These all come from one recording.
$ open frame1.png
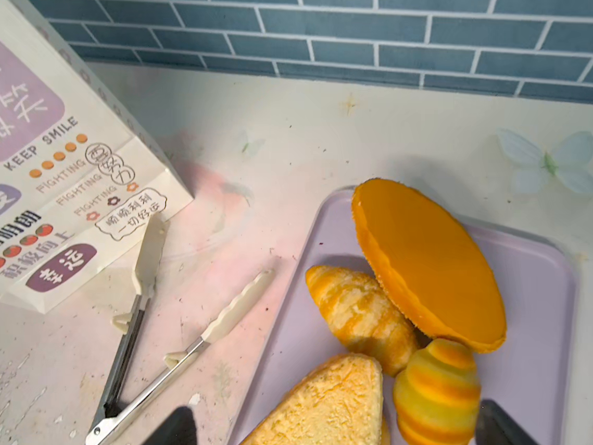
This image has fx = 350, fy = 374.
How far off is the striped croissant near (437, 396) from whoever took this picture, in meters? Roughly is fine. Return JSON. {"answer_m": 0.26}
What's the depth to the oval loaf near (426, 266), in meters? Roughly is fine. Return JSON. {"answer_m": 0.30}
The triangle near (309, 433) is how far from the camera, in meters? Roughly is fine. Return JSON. {"answer_m": 0.27}
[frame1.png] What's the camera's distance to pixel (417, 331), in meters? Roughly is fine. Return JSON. {"answer_m": 0.33}
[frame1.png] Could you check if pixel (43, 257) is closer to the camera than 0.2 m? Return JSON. {"answer": false}
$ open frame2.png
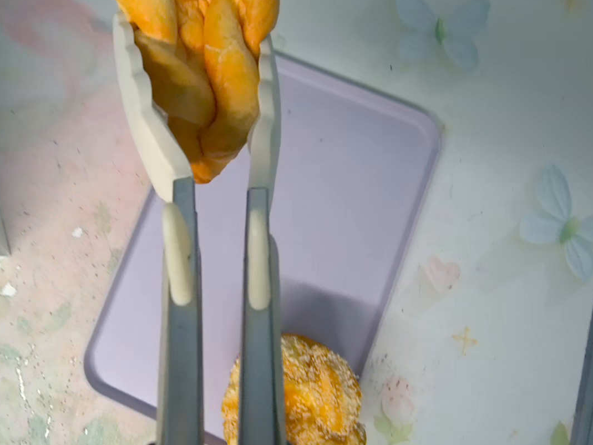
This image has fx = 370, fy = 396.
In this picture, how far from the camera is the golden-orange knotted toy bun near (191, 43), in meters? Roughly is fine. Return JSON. {"answer_m": 0.13}
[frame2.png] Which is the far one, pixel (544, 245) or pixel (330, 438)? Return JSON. {"answer": "pixel (544, 245)"}
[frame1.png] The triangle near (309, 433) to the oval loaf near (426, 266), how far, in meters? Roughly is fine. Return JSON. {"answer_m": 0.16}
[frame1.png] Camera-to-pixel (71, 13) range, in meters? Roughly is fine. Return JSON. {"answer_m": 0.59}
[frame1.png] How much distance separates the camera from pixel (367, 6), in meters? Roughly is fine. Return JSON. {"answer_m": 0.41}
